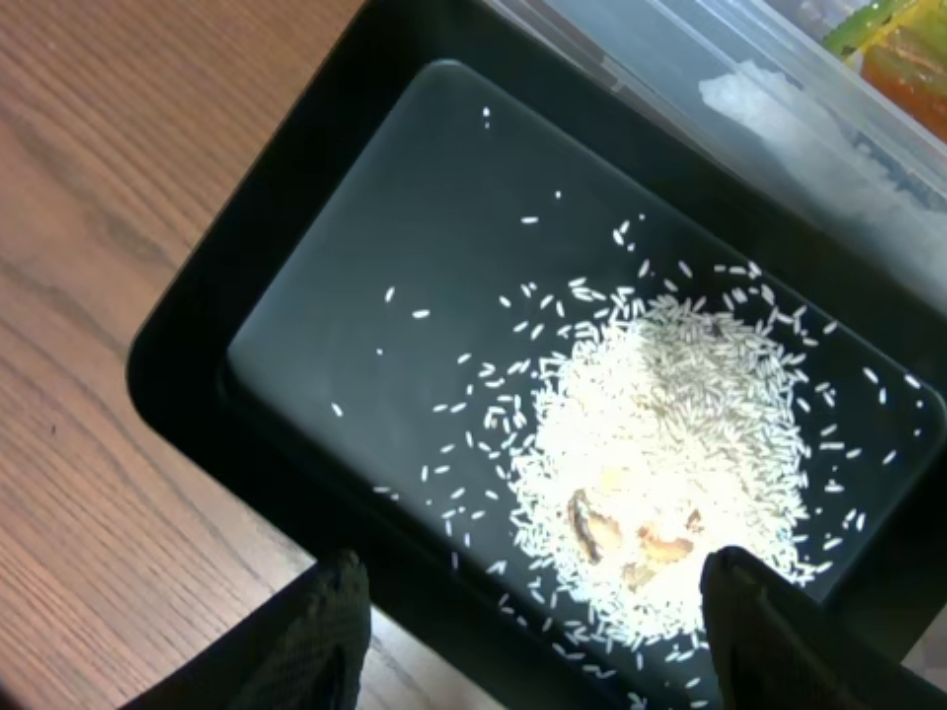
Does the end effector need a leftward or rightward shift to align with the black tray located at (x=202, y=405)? To bring the tool in line with the black tray located at (x=202, y=405), nudge it left.
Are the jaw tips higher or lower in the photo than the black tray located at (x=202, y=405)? The jaw tips are lower in the photo.
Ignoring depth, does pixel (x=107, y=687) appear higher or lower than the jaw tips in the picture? In the picture, pixel (x=107, y=687) appears lower than the jaw tips.
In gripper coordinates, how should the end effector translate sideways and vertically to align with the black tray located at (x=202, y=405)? In the tool frame, pointing the fingers straight at the black tray located at (x=202, y=405) calls for a shift of 13.0 centimetres left and 5.7 centimetres down.
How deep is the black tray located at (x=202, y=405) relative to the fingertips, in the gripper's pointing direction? Ignoring sideways offset, the black tray located at (x=202, y=405) is ahead of the fingertips along the tool axis by 14.9 centimetres.
